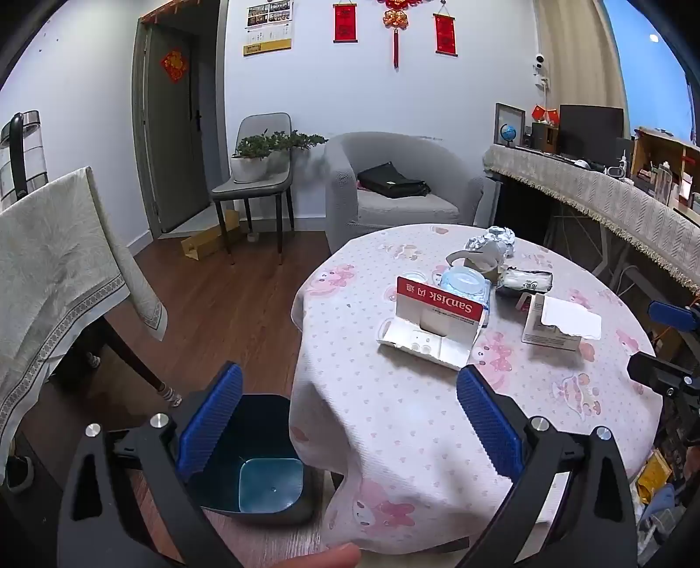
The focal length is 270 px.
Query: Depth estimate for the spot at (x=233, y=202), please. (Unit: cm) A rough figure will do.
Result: 173
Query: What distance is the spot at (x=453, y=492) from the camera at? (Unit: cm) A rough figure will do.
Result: 12
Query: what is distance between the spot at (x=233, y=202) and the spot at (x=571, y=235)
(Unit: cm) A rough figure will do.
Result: 227
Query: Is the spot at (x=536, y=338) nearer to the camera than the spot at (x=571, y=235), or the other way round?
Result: spot at (x=536, y=338)
